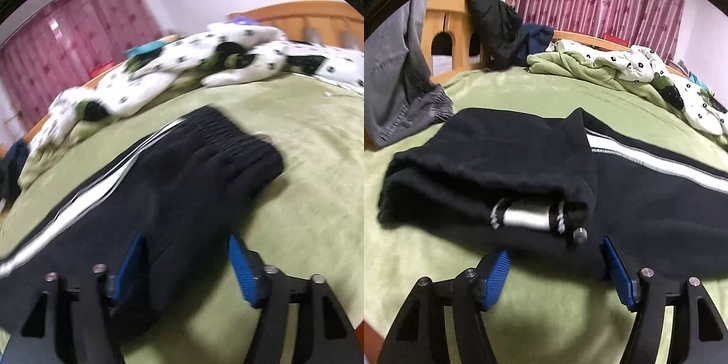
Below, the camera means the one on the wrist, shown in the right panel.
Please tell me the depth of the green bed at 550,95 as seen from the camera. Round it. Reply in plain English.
Measured from the camera, the green bed at 550,95 is 0.42 m away.
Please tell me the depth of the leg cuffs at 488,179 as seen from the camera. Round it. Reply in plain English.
Measured from the camera, the leg cuffs at 488,179 is 0.11 m away.
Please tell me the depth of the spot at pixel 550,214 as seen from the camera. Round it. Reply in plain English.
Measured from the camera, the spot at pixel 550,214 is 0.10 m away.
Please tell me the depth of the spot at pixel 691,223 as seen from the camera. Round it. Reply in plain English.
Measured from the camera, the spot at pixel 691,223 is 0.14 m away.
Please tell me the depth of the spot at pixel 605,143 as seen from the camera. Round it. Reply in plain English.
Measured from the camera, the spot at pixel 605,143 is 0.24 m away.
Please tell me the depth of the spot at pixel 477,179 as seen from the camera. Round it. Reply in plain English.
Measured from the camera, the spot at pixel 477,179 is 0.11 m away.
